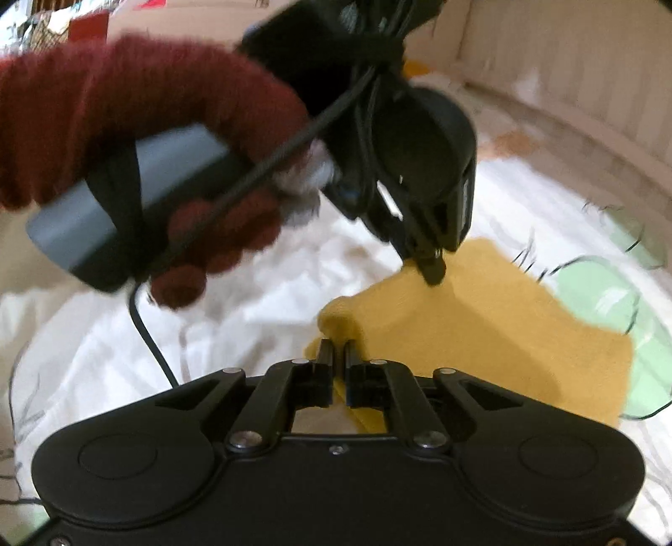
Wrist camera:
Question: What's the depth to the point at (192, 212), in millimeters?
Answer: ~87 millimeters

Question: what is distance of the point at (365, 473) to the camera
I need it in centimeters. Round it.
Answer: ~5 centimeters

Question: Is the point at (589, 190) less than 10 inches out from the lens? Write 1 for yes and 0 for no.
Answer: 0

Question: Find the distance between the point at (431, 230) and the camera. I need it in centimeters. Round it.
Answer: ~15 centimeters

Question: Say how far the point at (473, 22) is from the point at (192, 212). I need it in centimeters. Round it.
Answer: ~137 centimeters

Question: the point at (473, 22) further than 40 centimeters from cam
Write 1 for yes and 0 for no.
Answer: 1

